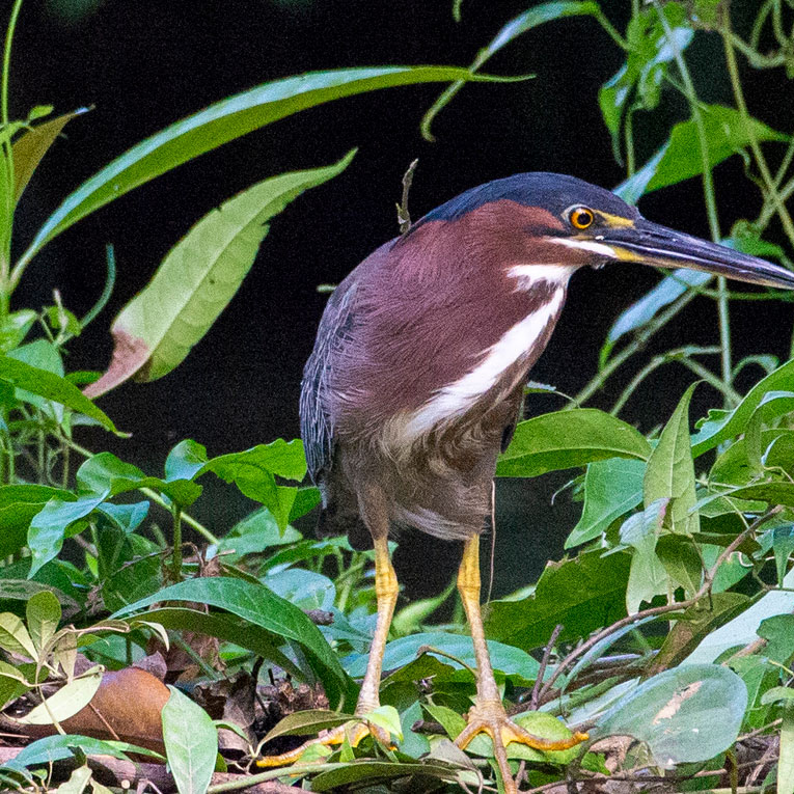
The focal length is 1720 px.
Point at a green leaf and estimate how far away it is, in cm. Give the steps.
Location: (225, 130)
Edges: (22, 257), (492, 79)
Apparent size = √((492 − 22)² + (257 − 79)²) = 503 px
Real size ≈ 13.0 cm
Depth = focal length × real size / apparent size = 1720 × 13.0 / 503 = 44.5 cm
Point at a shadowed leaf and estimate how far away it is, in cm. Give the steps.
Location: (199, 279)
Edges: (93, 395), (349, 153)
Apparent size = √((349 − 93)² + (395 − 153)²) = 352 px
Real size ≈ 9.8 cm
Depth = focal length × real size / apparent size = 1720 × 9.8 / 352 = 47.9 cm
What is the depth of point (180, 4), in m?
0.613
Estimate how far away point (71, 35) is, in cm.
61.0
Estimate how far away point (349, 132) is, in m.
0.631
